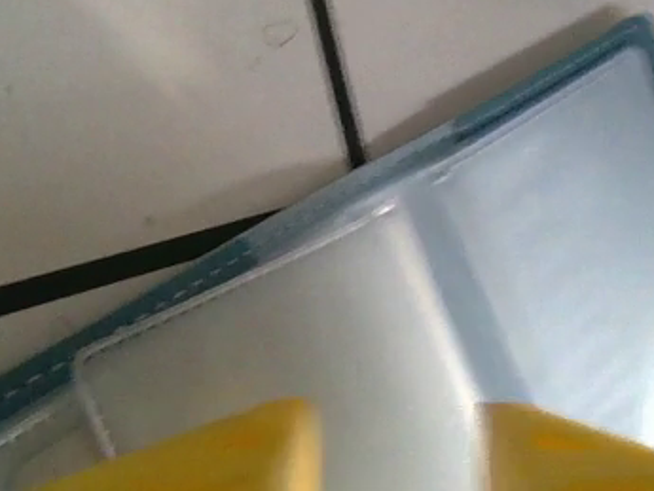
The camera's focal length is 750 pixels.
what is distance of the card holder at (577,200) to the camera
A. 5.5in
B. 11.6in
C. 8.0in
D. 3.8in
A
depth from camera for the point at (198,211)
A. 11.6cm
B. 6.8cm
A
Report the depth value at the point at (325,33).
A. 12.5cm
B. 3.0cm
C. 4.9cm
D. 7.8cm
A
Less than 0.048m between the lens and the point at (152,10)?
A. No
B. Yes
A
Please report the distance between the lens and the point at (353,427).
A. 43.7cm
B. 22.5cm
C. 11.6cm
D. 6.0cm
C
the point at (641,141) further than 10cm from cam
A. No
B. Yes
B
